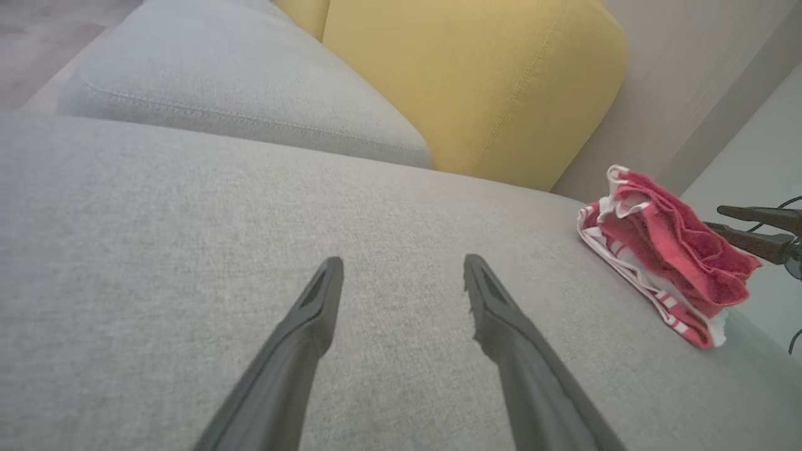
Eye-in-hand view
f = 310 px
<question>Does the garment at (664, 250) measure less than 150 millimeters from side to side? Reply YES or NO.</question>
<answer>YES.</answer>
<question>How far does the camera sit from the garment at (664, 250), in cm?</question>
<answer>25.7 centimeters.</answer>
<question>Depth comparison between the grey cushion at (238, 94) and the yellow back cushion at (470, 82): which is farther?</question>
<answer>The yellow back cushion.</answer>
